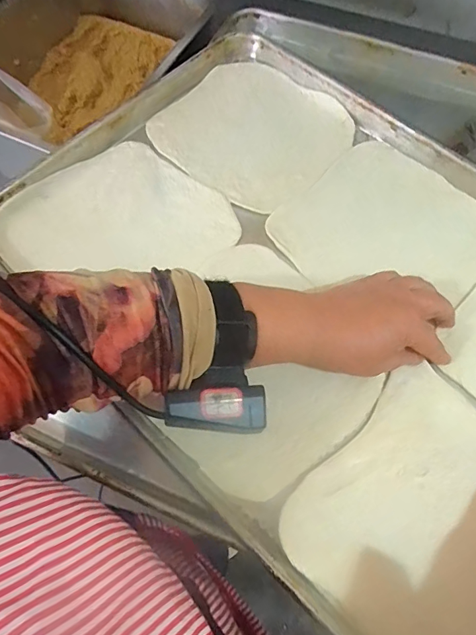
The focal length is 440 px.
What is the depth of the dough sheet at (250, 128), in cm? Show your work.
Endpoints: (145, 128), (354, 132)
Actual size ≈ 23.7 cm
Size in the image = √((354 - 145)² + (132 - 128)²) = 209 px
Depth = focal length · actual size / size in the image = 440 · 23.7 / 209 = 49.9 cm
